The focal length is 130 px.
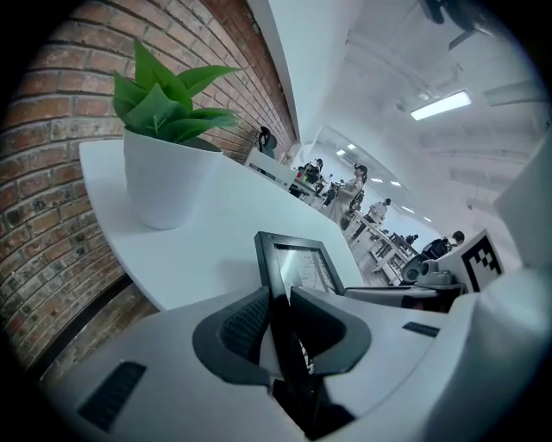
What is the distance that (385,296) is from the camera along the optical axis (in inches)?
3.92

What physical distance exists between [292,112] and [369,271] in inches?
128.45

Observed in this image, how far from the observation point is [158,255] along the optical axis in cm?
10.1

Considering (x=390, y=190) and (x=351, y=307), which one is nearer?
(x=351, y=307)

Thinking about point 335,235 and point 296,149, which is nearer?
point 335,235

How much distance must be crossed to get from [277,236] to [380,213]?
13.037 feet

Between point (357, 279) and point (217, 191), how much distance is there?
1.245 ft

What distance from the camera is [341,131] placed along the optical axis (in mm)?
2402

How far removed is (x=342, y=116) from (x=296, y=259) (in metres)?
3.50

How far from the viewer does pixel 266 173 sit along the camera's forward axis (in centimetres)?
92.2

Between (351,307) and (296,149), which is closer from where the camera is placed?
(351,307)

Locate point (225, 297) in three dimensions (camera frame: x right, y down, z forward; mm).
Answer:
(-39, 57, 87)

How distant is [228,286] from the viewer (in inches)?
4.71

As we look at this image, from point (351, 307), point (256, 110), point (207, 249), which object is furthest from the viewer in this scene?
point (256, 110)

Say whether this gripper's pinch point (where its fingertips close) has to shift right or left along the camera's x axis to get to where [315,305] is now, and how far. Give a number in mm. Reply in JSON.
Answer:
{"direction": "right", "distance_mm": 18}

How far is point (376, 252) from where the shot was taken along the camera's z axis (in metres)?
3.35

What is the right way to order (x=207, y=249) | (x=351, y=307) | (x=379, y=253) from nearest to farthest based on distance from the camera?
(x=351, y=307) → (x=207, y=249) → (x=379, y=253)

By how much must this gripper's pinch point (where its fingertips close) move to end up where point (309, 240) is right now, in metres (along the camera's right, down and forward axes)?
(0.033, -0.030, 0.058)

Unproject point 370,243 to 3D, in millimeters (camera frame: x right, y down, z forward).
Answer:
(3119, 719, 3828)

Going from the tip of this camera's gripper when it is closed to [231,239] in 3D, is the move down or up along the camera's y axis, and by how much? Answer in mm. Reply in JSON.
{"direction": "up", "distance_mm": 29}

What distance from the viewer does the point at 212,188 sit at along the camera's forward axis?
272 mm

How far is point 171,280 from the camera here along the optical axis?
9.1cm

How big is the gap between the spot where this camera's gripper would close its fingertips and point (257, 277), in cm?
5.1

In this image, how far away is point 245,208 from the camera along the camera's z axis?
27.3 centimetres

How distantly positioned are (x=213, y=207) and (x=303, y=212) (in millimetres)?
322

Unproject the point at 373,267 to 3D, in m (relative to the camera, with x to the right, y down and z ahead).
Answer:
(2.428, 1.129, 2.768)

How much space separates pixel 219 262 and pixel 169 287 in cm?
5.9
